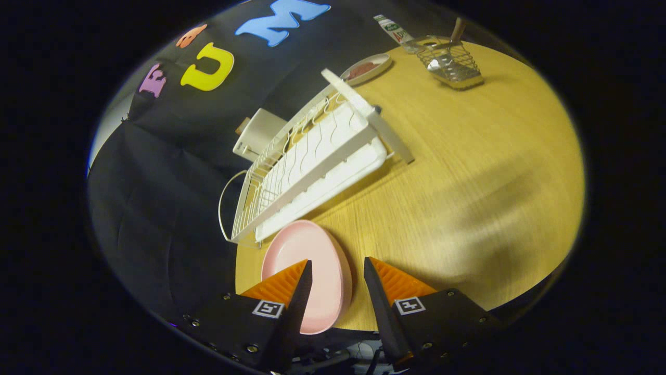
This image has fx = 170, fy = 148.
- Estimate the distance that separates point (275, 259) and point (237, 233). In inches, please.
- 5.1 inches
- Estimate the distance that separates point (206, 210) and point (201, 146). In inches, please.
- 18.0 inches
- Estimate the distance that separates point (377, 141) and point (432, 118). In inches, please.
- 3.6 inches
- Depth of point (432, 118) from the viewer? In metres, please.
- 0.184 metres
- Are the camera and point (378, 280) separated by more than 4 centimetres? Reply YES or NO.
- YES
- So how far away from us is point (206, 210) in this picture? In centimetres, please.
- 75.7 centimetres
